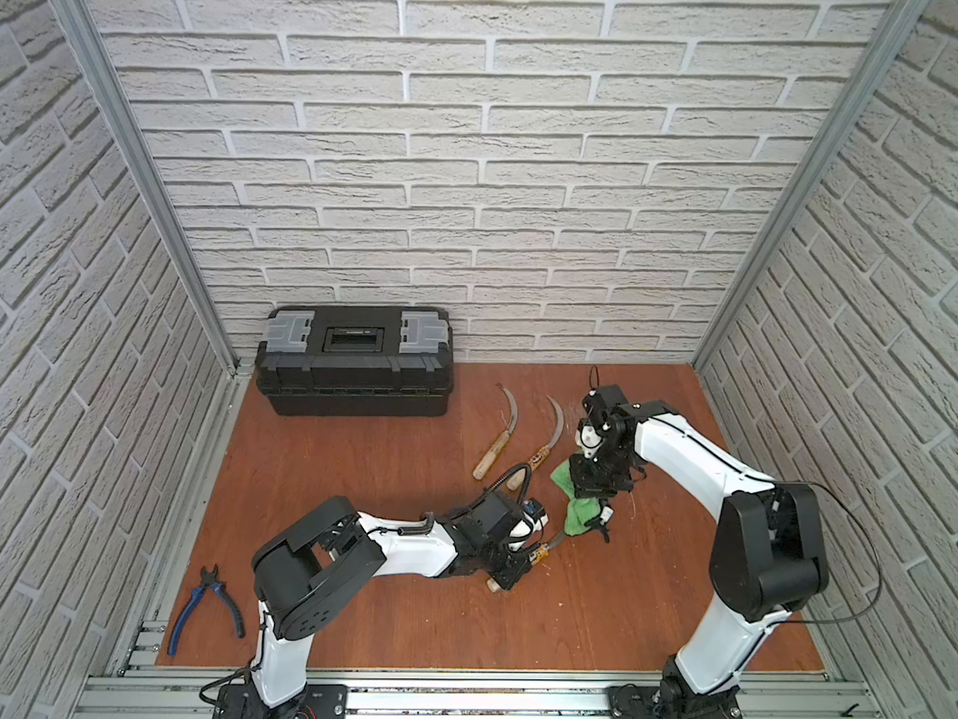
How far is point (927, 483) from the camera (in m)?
0.677
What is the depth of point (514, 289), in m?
1.119
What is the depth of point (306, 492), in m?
1.005
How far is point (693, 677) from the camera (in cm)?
64.2
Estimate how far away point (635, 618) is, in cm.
85.4
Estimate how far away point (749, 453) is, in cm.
107.0
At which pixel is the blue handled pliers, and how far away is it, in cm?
(207, 581), 87.2 cm
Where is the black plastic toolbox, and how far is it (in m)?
(311, 361), 0.997 m
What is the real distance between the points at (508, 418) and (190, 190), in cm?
78.7
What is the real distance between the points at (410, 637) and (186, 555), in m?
0.460
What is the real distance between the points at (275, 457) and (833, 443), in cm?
105.1
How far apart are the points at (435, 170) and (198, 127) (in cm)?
41.3
